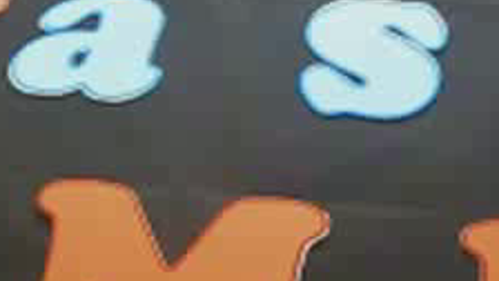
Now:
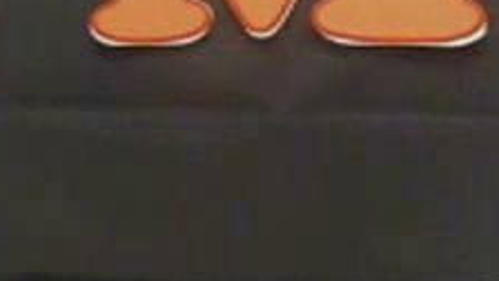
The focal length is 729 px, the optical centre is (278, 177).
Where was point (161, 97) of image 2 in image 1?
out of view
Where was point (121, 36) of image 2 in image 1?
out of view
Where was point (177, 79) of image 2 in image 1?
out of view
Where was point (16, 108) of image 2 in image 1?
out of view
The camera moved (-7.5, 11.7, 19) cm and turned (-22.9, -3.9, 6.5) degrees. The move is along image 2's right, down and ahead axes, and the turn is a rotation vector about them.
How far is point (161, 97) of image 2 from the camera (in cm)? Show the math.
Match in image 1: out of view, so can't triangulate
Depth ~ 81.7 cm
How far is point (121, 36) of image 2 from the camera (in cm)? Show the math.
Match in image 1: out of view, so can't triangulate
Depth ~ 81.3 cm
